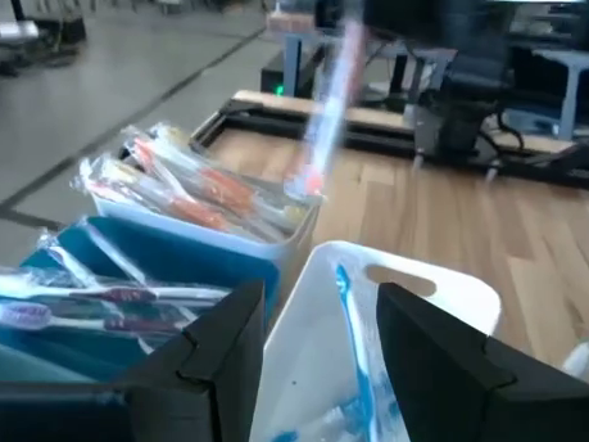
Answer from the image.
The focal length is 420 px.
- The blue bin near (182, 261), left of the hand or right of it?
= left
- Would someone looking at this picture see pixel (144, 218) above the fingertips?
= yes
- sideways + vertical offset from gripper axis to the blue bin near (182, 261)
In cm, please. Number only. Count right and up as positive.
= -9.8, -8.6
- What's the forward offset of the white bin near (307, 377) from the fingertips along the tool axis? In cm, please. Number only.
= 16.8
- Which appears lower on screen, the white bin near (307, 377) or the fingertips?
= the white bin near (307, 377)
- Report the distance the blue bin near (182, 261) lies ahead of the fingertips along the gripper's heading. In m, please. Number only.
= 0.226
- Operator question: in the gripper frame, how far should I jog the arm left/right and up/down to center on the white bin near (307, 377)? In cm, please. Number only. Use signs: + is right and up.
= 0.6, -15.8
